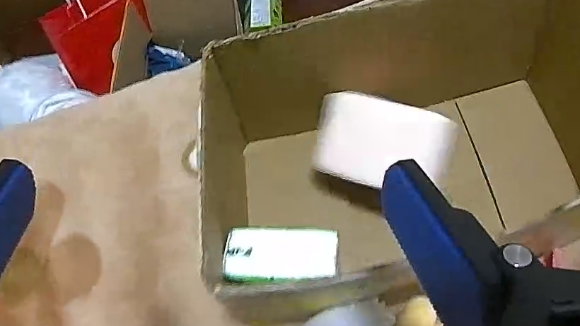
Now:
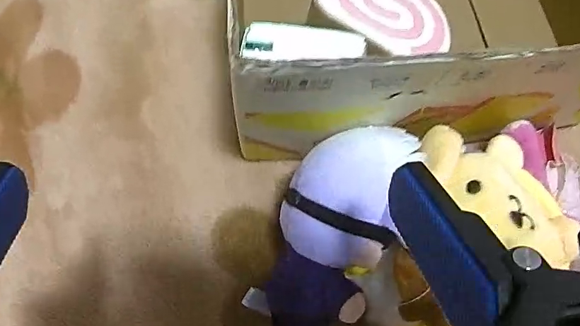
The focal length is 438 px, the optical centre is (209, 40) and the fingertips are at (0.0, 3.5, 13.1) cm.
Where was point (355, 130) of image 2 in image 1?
[337, 310]
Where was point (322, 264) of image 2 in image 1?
out of view
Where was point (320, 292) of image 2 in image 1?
out of view
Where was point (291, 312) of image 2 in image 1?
out of view
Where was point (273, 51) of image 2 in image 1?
[251, 257]
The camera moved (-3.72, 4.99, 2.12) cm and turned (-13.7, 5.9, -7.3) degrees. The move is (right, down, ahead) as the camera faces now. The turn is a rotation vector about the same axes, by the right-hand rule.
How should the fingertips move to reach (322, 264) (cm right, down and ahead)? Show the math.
Match in image 1: out of view, so can't triangulate
Depth by eye: about 16.0 cm
Right of the camera: about 4.7 cm
Down from the camera: about 9.3 cm
Offset = (right, down, depth) - fingertips = (4.7, 9.3, 16.0) - (0.0, 3.5, 13.1) = (4.7, 5.8, 2.9) cm
Is that point where the fingertips would close? no
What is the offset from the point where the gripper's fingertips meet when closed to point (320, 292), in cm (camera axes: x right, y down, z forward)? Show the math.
Match in image 1: out of view, so can't triangulate
Depth by eye: about 15.4 cm
Right of the camera: about 4.5 cm
Down from the camera: about 10.3 cm
Offset = (right, down, depth) - fingertips = (4.5, 10.3, 15.4) - (0.0, 3.5, 13.1) = (4.5, 6.8, 2.3) cm
Is that point where the fingertips would close? no
